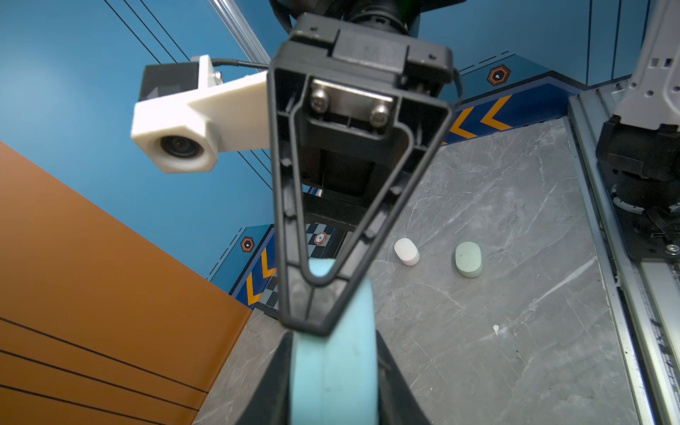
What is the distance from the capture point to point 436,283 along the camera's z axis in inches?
17.58

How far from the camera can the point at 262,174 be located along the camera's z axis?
0.787 m

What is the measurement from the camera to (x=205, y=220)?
2.094 ft

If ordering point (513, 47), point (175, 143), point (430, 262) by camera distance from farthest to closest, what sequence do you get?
1. point (513, 47)
2. point (430, 262)
3. point (175, 143)

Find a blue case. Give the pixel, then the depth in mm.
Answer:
(335, 390), 64 mm

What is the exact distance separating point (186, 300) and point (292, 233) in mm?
646

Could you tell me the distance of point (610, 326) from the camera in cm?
29.7

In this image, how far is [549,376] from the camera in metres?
0.297

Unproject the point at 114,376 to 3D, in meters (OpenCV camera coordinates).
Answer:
(-0.435, 0.316, 0.476)

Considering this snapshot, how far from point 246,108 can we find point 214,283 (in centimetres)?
63.0

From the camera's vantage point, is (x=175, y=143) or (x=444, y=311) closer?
(x=175, y=143)

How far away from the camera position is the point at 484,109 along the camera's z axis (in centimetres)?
64.3

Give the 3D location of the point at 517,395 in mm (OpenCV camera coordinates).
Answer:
(237, 222, 301)

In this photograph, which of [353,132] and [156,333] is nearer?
[353,132]

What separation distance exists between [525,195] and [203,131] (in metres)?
0.559

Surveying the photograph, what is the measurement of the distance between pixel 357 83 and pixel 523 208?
0.512 metres

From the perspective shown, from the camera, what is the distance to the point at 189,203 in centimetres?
61.1

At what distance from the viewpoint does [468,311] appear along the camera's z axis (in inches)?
15.35
